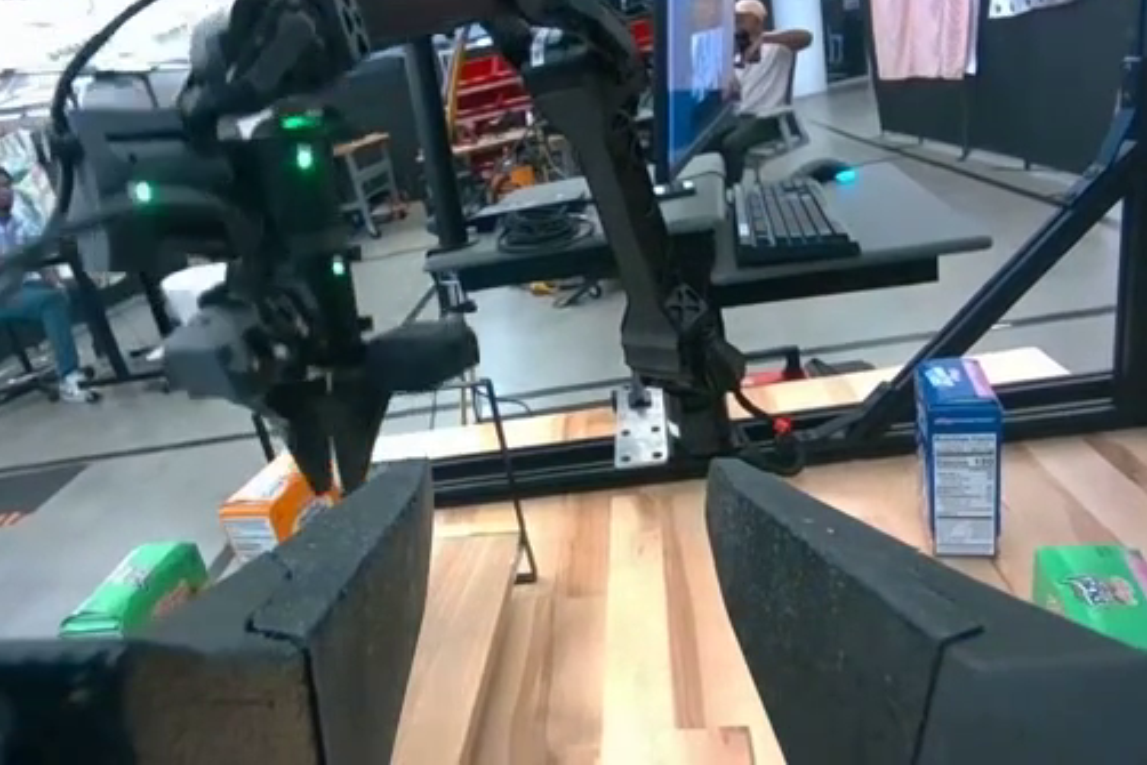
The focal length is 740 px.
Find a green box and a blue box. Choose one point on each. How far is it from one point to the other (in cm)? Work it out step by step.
Green box: at (161, 574), depth ~ 41.7 cm
Blue box: at (958, 407), depth ~ 48.2 cm
Offset across the image ~ 50.0 cm
Depth offset = 48.2 - 41.7 = 6.5 cm
Distance = sqrt(offset across the image**2 + depth offset**2) = sqrt(50.0**2 + 6.5**2) = 50.4 cm
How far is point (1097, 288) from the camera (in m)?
2.85
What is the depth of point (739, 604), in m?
0.09
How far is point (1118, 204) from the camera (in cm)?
56.3
